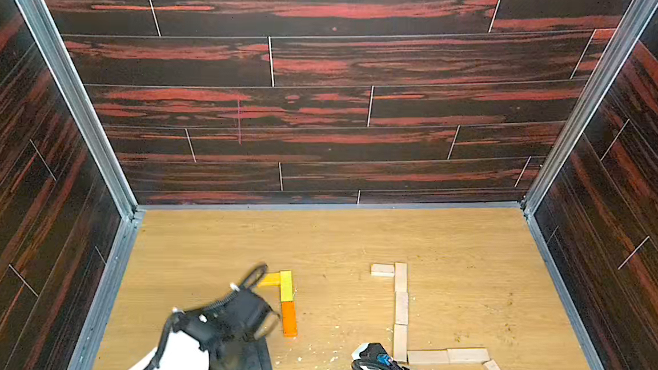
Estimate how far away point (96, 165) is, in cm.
109.0
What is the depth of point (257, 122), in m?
1.03
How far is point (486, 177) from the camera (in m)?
1.18
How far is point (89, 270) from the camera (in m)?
1.05
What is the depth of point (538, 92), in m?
0.97
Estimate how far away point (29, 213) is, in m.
0.82
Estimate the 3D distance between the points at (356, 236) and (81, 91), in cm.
75.9
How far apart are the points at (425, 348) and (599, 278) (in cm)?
43.5
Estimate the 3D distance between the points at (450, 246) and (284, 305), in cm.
48.3
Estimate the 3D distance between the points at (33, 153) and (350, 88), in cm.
67.7
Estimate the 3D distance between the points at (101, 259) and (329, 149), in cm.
67.3
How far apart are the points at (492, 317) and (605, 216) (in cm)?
33.2
